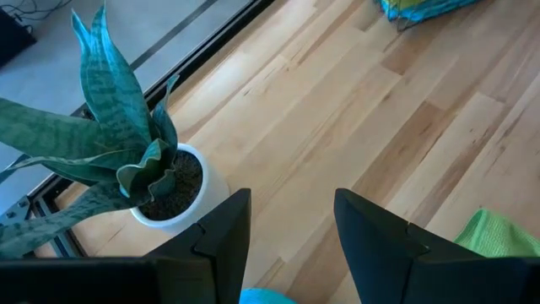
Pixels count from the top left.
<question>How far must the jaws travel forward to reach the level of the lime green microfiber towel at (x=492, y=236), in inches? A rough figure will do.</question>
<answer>5 inches</answer>
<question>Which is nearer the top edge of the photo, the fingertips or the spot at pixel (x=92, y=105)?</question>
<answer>The spot at pixel (x=92, y=105)</answer>
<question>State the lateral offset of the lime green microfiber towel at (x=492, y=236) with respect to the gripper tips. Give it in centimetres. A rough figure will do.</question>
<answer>Right 21 centimetres</answer>
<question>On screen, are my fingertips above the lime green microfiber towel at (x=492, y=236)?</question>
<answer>Yes</answer>
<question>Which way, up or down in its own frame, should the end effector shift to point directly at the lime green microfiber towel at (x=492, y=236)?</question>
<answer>Down</answer>
